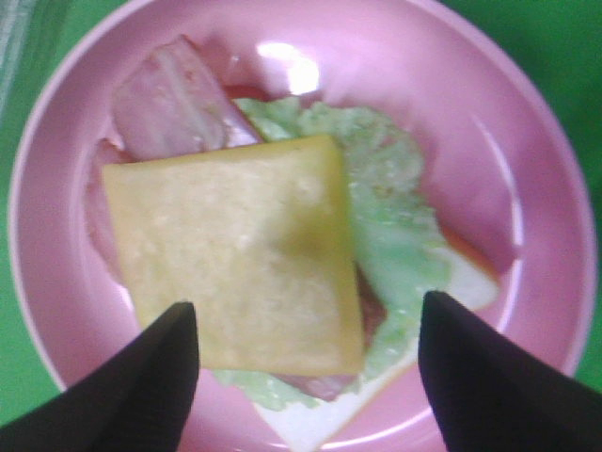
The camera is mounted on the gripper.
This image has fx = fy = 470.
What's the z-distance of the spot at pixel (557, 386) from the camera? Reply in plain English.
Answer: Around 7.6 cm.
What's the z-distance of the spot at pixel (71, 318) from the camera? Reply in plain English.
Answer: Around 20.2 cm.
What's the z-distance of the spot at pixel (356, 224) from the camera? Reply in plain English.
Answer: Around 15.8 cm.
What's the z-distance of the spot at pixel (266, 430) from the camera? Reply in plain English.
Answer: Around 20.6 cm.
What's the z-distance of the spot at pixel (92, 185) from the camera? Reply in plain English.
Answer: Around 18.4 cm.
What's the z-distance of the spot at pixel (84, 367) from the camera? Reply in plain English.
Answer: Around 20.2 cm.
